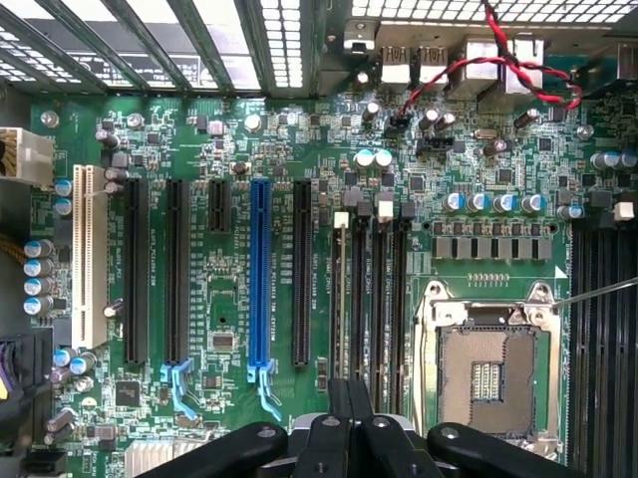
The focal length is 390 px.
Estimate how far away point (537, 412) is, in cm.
20.3
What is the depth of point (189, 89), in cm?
19.1
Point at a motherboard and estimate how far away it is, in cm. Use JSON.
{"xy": [257, 251], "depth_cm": 18.9}
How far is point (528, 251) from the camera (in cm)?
19.5
